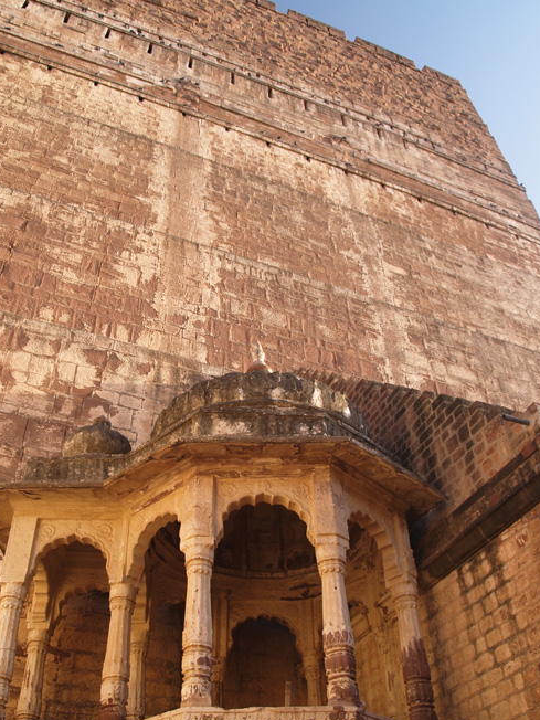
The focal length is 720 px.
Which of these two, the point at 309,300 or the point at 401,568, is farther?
the point at 309,300

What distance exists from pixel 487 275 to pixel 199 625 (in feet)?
36.0

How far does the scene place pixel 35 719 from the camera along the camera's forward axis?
19.2 ft

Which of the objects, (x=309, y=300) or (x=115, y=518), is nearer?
(x=115, y=518)

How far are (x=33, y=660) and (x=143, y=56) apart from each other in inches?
450

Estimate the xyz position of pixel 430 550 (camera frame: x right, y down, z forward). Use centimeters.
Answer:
(149, 178, 673)

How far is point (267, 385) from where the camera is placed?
253 inches

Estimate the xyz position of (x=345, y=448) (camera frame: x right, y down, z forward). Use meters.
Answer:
(0.61, 0.73, 5.91)

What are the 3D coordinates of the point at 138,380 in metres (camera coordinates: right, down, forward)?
(-1.66, 0.26, 9.08)

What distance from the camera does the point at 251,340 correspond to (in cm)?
1039

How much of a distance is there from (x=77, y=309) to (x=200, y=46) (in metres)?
8.15

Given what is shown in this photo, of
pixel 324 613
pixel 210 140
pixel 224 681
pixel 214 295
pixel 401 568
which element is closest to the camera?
pixel 324 613

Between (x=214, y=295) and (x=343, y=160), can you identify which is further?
(x=343, y=160)

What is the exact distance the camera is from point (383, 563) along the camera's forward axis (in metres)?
6.48

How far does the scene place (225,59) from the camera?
50.0 feet

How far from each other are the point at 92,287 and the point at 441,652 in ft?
20.6

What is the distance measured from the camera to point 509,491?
5.96 m

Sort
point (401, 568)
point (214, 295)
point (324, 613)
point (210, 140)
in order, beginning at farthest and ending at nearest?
point (210, 140) → point (214, 295) → point (401, 568) → point (324, 613)

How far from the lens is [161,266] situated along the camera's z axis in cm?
1050

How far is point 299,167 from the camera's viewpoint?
13827 mm

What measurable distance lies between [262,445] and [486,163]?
14013 mm

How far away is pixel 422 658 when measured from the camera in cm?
589

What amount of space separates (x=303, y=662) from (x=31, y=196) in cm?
726
